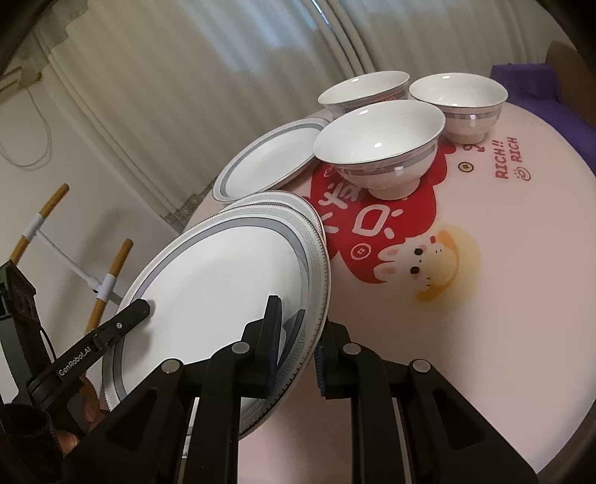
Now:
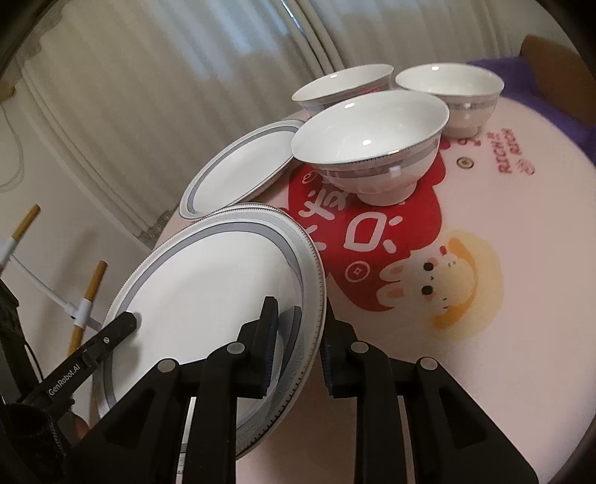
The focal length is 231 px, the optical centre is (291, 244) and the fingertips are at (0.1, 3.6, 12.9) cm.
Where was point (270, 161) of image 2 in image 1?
[297, 156]
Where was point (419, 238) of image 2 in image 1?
[414, 228]
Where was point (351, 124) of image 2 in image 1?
[364, 129]
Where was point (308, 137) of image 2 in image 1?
[326, 140]
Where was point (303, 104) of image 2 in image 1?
[327, 106]
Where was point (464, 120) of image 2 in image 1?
[470, 127]
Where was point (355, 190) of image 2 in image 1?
[365, 185]
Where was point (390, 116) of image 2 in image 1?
[398, 123]
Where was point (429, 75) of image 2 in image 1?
[440, 84]
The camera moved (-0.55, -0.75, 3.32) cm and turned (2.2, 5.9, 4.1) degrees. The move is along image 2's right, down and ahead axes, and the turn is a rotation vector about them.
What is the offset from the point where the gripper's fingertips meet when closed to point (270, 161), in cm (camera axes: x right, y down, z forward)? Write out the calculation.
In image 1: (297, 156)
Lens distortion: small
Corrected for the turn = (297, 156) rotated by (-2.2, -5.9, -4.1) degrees = (267, 166)
Disparity in y = 166 - 161 = 5 px, too small to triangulate
Depth ≈ 28.1 cm
Right of the camera ≈ -2.7 cm
Down from the camera ≈ -10.6 cm
From the fingertips = (right, down, depth) - fingertips = (-2.7, -10.6, 28.1) - (0.1, 3.6, 12.9) = (-2.8, -14.2, 15.2) cm
Is that point where the fingertips would close? no
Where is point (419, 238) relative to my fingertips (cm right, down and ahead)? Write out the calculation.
In image 1: (414, 228)
Lens distortion: noticeable, but triangulation still works here
Corrected for the turn = (414, 228) rotated by (-2.2, -5.9, -4.1) degrees = (384, 230)
Disparity in x = 384 - 419 = -35 px
Pixels from centre = 384 - 291 = 93 px
Depth = (focal length * move right - pixels from centre * move ahead) / disparity = (231 * (-0.55) - 93 * 3.32) / (-35) = (-127.05 - 308.76) / (-35) = -435.81 / (-35) = 12.5 cm
Right of the camera ≈ 7.8 cm
Down from the camera ≈ -0.4 cm
From the fingertips = (right, down, depth) - fingertips = (7.8, -0.4, 12.5) - (0.1, 3.6, 12.9) = (7.7, -4.0, -0.4) cm
Is that point where the fingertips would close? no
